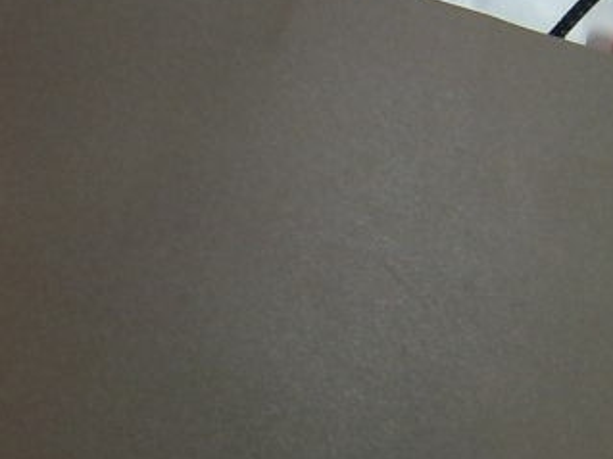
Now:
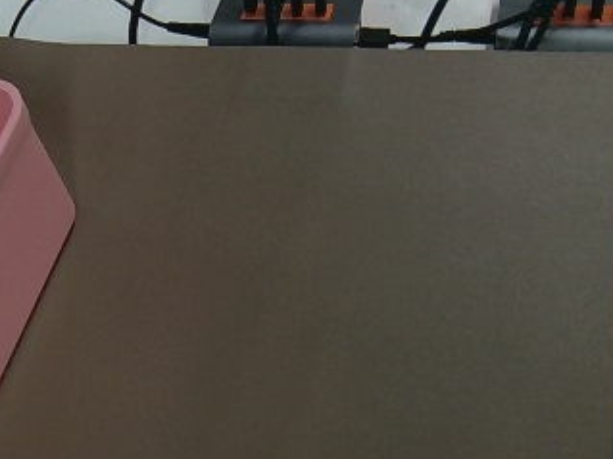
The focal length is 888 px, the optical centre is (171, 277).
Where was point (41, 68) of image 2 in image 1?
out of view
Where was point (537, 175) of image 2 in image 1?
out of view
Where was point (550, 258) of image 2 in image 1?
out of view
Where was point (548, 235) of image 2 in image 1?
out of view
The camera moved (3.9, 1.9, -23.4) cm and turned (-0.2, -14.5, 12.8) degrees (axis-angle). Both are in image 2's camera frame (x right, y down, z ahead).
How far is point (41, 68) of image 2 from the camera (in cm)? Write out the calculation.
Same point in image 1: out of view, so can't triangulate
Depth by eye ≈ 50.0 cm
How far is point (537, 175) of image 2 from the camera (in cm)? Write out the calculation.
Same point in image 1: out of view, so can't triangulate
Depth by eye ≈ 41.2 cm
